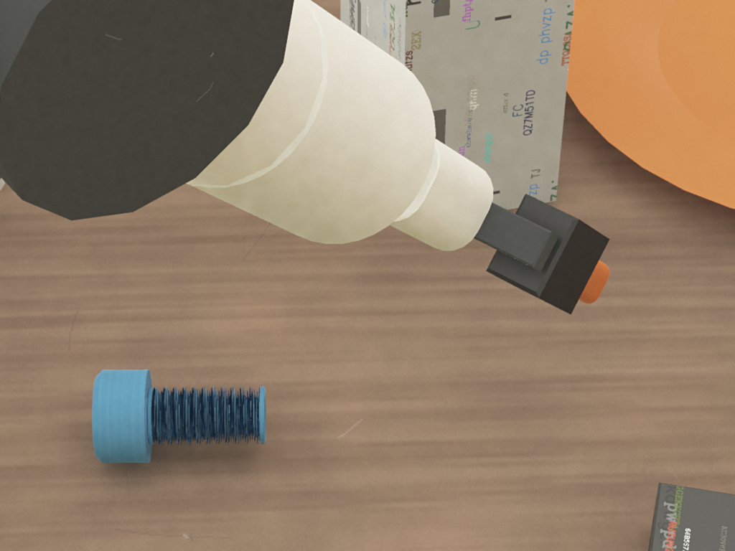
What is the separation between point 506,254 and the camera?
0.554 meters

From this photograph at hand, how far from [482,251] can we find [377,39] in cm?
8.7

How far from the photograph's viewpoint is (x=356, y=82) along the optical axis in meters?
0.484

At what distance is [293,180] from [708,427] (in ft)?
0.972

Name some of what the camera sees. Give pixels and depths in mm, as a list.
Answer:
- bolt (166, 415): 711 mm

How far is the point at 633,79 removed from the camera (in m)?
0.839

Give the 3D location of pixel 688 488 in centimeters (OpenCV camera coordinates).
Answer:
(10.2, 6.8, 68.6)

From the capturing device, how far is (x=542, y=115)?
77.2 cm

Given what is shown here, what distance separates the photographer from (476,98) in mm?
757

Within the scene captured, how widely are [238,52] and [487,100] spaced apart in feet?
1.167

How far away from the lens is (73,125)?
39.3 cm

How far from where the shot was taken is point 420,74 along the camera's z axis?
2.434 feet

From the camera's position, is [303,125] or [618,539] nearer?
[303,125]

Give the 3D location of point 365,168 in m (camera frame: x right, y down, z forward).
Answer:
(0.000, -0.025, 0.497)

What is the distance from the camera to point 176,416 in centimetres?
71.0

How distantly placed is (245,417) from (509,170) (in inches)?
5.78

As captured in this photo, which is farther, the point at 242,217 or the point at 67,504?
the point at 242,217
